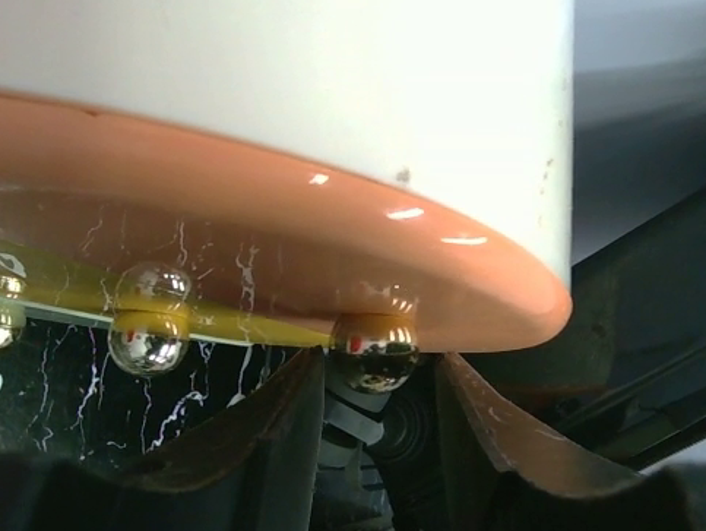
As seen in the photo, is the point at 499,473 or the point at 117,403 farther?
the point at 117,403

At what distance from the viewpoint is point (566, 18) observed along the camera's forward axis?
11.9 cm

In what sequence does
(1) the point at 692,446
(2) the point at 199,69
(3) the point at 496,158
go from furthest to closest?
1. (1) the point at 692,446
2. (3) the point at 496,158
3. (2) the point at 199,69

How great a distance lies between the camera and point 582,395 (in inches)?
11.70

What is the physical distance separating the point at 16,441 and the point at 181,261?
23.7 cm

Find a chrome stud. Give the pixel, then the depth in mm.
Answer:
(376, 344), 133 mm

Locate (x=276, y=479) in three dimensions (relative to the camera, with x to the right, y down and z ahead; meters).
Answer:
(-0.012, 0.033, 0.088)

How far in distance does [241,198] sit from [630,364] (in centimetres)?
27.9

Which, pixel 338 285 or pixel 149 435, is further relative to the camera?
pixel 149 435

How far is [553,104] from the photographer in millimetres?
110

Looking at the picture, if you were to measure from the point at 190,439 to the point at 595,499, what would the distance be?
0.198ft

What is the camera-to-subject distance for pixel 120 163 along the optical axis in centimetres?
6.5

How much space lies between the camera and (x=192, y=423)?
383mm

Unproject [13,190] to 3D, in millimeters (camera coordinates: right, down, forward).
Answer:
(-40, -9, 70)

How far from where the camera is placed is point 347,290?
0.111 meters

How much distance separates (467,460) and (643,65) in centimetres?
29.5

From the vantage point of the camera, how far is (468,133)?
8.6cm

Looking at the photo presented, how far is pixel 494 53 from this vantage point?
9.3cm
